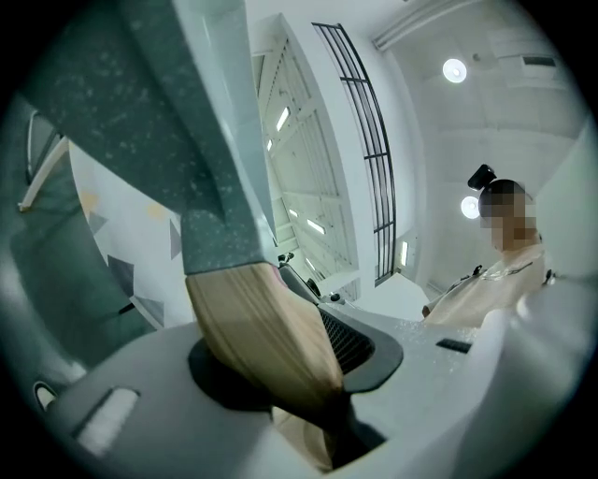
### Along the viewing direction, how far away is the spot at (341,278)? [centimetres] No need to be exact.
Depth: 279 centimetres.

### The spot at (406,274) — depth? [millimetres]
Its depth is about 4679 millimetres.

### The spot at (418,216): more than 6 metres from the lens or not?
Nope

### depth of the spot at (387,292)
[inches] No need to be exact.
Approximately 120 inches.

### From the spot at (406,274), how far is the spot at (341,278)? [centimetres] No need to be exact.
About 393 centimetres apart.

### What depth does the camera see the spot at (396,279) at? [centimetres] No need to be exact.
Estimated at 324 centimetres.

